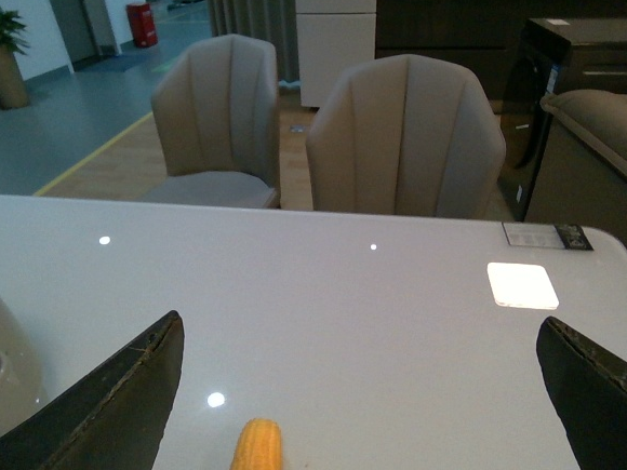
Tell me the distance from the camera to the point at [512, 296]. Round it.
Roughly 0.63 meters
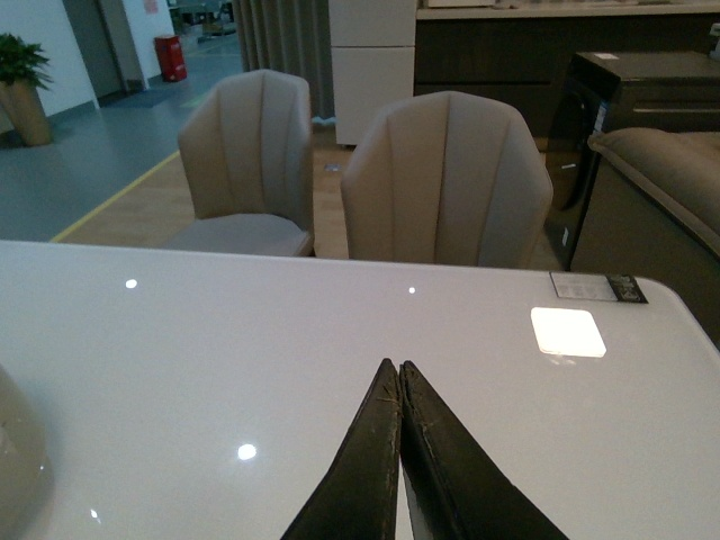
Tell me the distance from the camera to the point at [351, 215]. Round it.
Roughly 0.99 meters
